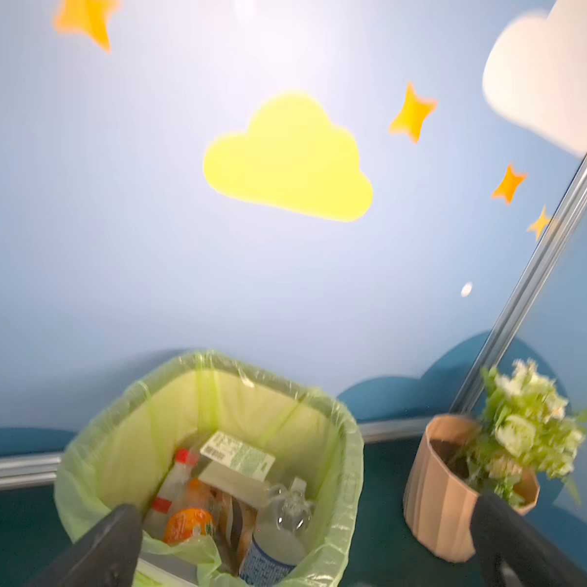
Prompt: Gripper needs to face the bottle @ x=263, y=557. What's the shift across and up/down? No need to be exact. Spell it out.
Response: Left by thirty-three millimetres, down by two hundred thirty-nine millimetres.

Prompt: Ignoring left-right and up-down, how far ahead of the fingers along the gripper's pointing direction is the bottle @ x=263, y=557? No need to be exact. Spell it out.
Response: One hundred twenty-eight millimetres.

